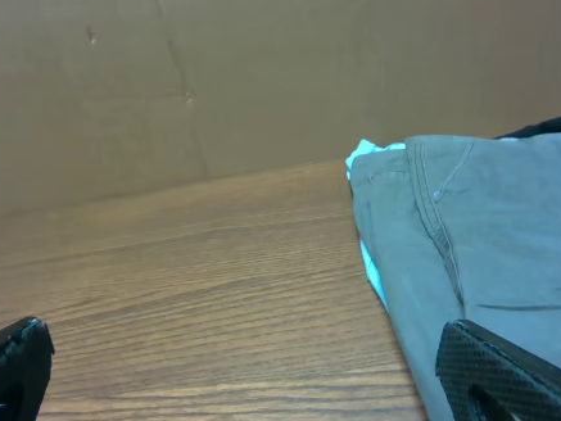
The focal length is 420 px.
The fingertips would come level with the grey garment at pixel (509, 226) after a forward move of 0.208 m.
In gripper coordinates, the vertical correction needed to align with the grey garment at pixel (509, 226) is 0.088 m down.
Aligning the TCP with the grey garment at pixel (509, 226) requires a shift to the right.
